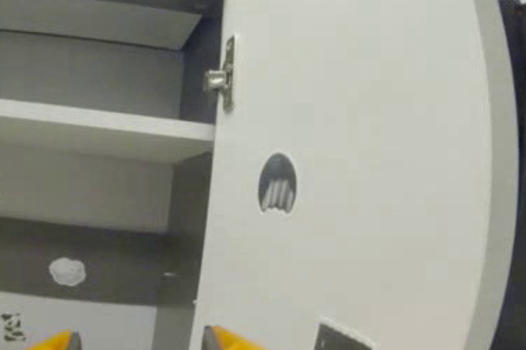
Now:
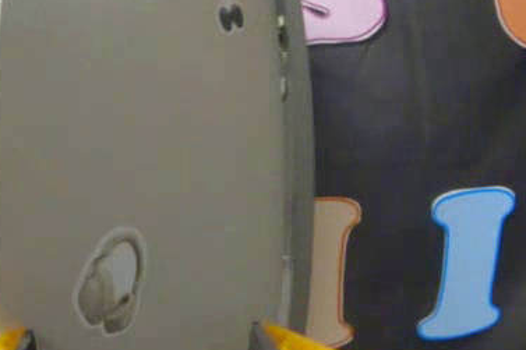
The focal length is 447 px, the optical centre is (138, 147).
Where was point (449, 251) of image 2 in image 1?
hidden
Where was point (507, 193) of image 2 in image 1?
hidden
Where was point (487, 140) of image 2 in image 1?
hidden
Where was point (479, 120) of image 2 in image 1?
hidden
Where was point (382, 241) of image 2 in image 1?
hidden
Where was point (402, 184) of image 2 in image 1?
hidden
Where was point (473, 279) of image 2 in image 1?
hidden
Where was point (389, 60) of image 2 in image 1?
hidden
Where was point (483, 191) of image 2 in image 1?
hidden
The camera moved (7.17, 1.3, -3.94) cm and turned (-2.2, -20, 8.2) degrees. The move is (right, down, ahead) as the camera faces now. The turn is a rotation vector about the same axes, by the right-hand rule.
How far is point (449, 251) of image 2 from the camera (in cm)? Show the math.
Match in image 1: hidden, so can't triangulate
Depth by eye: about 58.1 cm
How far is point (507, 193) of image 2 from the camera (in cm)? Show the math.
Match in image 1: hidden, so can't triangulate
Depth by eye: about 54.4 cm
